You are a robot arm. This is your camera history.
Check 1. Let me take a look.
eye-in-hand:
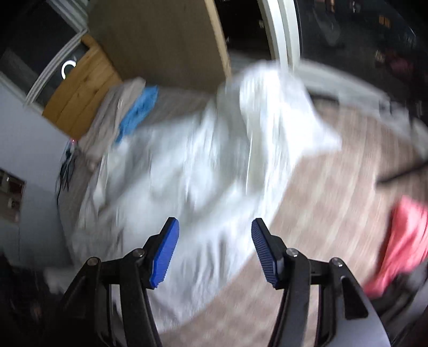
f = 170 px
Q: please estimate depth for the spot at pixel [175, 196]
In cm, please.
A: It's roughly 26.4 cm from the lens.
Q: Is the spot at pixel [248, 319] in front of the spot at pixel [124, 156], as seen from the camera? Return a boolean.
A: true
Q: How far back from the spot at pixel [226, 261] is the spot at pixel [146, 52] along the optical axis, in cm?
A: It's 11.2 cm deeper.
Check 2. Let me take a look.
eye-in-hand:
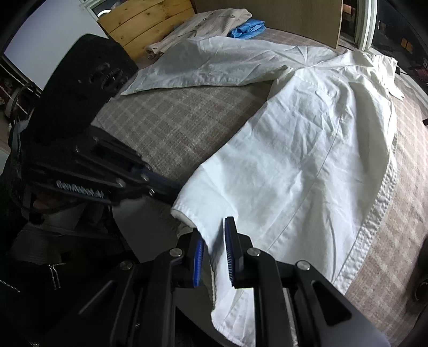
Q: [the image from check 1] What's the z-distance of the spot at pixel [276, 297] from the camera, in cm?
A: The spot at pixel [276, 297] sits about 15.8 cm away.
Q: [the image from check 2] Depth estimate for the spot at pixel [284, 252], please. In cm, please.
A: It's about 16.5 cm away.
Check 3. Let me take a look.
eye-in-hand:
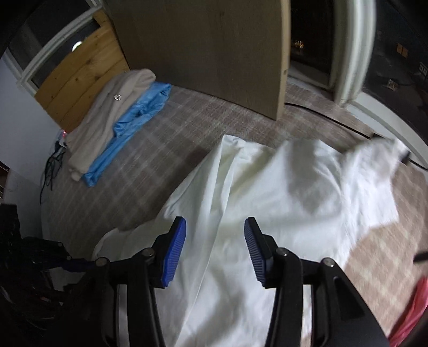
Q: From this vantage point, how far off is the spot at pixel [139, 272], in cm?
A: Roughly 6.1 cm from the viewpoint.
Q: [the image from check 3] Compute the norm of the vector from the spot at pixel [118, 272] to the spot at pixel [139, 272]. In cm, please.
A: I'd say 1.6 cm.
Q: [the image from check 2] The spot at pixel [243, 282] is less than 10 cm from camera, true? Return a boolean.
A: true
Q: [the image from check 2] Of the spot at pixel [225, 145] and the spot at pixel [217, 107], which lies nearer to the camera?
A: The spot at pixel [225, 145] is closer.
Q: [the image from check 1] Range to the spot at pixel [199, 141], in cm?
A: About 28.3 cm.
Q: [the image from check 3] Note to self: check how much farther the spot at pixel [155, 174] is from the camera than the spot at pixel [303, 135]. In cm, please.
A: 4.4 cm farther.
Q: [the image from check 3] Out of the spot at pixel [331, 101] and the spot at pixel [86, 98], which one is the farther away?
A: My answer is the spot at pixel [86, 98].
